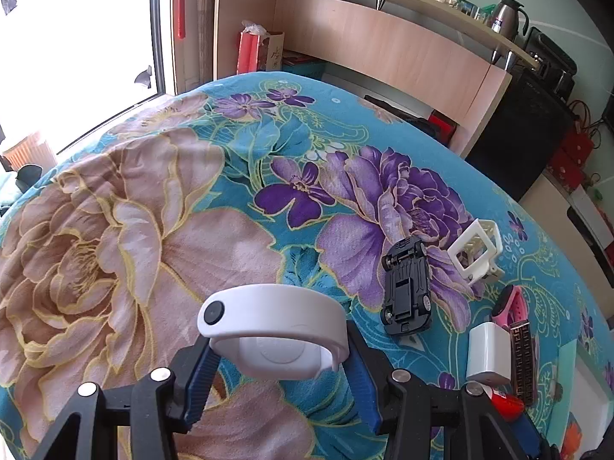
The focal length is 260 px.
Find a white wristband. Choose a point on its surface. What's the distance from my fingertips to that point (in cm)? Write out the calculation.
Where the fingertips would meet: pixel (277, 324), depth ≈ 13.1 cm
White wristband: pixel (276, 331), depth ≈ 8.0 cm
Forward = object depth − fingertip depth = 8.0 − 13.1 = -5.1 cm
Right of the fingertips ≈ 0.0 cm
Down from the fingertips ≈ -1.1 cm
Straight-line distance = √(forward² + right² + down²) = √((-5.1)² + 0.0² + (-1.1)²) = 5.2 cm
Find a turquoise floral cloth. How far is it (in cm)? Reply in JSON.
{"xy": [255, 177], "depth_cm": 20.6}
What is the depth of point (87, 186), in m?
0.175
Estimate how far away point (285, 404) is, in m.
0.126
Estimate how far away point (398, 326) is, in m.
0.147
